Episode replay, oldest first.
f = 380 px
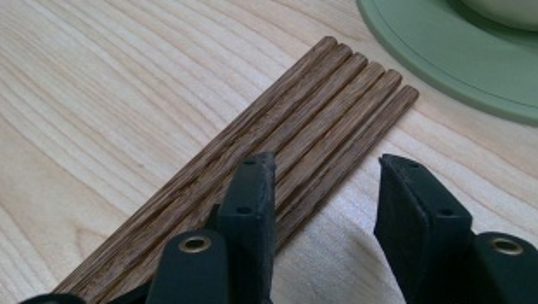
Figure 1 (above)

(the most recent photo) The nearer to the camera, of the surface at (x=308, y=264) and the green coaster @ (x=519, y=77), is the surface at (x=308, y=264).
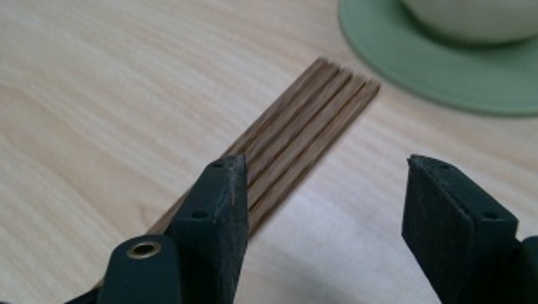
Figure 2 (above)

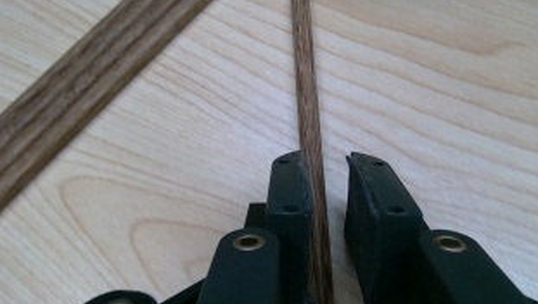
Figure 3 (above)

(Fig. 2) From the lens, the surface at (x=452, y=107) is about 18.1 cm away.
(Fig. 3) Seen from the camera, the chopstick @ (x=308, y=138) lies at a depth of 12.5 cm.
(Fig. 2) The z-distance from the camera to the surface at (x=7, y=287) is 14.2 cm.
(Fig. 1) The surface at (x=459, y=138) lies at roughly 13.3 cm from the camera.
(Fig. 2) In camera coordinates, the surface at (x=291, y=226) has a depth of 14.9 cm.
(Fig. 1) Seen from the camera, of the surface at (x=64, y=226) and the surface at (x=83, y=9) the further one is the surface at (x=83, y=9).
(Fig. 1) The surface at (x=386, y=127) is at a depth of 13.5 cm.
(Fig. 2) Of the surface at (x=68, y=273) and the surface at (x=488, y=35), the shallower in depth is the surface at (x=68, y=273).
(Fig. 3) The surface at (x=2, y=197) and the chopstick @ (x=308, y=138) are 9.7 cm apart.
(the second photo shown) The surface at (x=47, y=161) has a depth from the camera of 17.6 cm.
